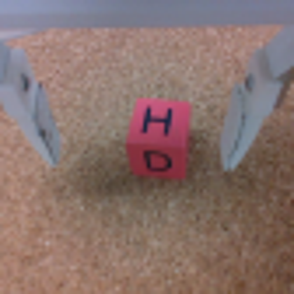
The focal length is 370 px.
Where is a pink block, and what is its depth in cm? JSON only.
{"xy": [176, 138], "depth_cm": 20.5}
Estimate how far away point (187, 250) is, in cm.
20.6
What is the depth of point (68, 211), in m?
0.228
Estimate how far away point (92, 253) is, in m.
0.210
